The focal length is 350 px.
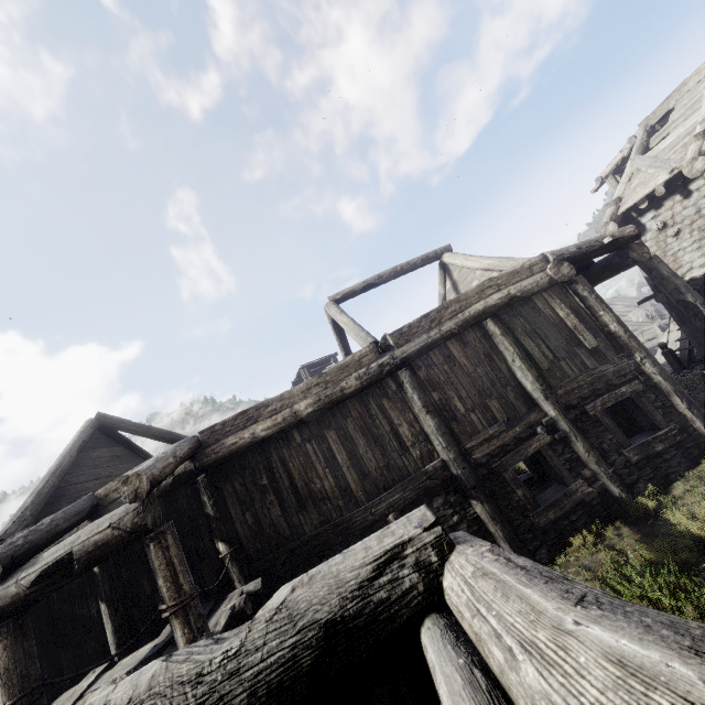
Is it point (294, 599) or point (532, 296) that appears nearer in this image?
point (294, 599)

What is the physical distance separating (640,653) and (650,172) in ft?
49.0

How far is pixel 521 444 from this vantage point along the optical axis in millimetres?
7523

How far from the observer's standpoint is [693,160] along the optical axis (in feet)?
30.3

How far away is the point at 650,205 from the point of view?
11.1 meters

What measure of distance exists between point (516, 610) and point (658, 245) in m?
14.4

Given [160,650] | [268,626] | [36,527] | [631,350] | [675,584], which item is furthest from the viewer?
[631,350]

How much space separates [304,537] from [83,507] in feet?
14.2

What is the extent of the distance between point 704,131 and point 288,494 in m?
14.1

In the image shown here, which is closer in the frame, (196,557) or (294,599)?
(294,599)

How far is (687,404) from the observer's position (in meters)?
7.60

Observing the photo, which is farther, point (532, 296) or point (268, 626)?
point (532, 296)

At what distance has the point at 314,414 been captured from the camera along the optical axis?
7664mm

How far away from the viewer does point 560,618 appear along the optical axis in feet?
2.73

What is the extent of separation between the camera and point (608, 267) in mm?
9406

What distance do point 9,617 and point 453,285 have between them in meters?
13.8

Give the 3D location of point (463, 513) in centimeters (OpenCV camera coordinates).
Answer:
(224, 327, 713)

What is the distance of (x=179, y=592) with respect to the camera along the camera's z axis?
4875 mm

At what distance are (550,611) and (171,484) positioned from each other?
309 inches

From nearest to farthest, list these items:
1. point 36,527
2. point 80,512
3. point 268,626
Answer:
point 268,626, point 36,527, point 80,512

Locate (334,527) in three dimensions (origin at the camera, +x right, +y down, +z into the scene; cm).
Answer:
(-36, 350, 707)

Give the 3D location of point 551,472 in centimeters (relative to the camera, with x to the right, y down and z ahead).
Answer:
(425, 255, 754)

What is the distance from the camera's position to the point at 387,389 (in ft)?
25.7
